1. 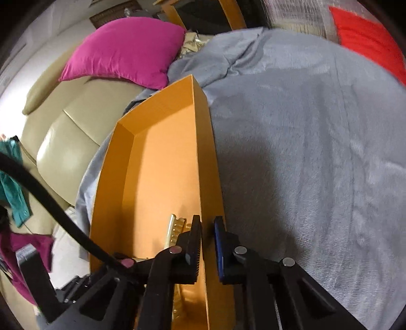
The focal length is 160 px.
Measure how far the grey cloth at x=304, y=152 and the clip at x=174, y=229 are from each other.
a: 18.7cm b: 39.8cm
a: 18.7cm
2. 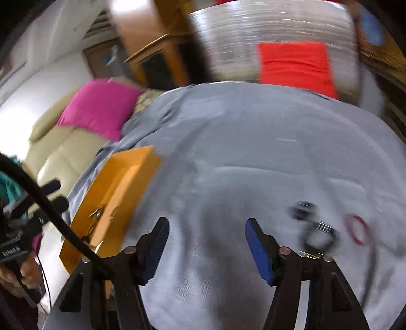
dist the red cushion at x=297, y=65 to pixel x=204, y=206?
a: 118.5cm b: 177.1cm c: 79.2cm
c: 79.2cm
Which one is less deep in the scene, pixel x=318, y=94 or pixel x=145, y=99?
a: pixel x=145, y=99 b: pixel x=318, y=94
b: pixel x=318, y=94
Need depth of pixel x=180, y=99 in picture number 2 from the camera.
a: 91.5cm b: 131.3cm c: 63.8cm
c: 63.8cm
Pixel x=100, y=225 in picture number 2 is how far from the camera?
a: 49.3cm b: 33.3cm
b: 33.3cm
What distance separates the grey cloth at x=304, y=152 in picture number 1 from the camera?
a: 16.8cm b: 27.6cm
a: 16.8cm
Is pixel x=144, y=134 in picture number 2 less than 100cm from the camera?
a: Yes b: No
a: Yes
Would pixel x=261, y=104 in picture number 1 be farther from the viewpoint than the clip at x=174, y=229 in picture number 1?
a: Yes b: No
a: Yes
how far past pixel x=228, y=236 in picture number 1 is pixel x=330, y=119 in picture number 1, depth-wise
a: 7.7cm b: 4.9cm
a: 7.7cm
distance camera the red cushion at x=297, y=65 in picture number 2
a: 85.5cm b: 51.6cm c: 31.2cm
b: 51.6cm
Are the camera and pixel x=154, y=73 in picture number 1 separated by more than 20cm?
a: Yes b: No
a: Yes
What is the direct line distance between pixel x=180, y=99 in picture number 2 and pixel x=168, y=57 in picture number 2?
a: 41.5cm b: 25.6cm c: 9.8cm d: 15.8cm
a: 41.5cm
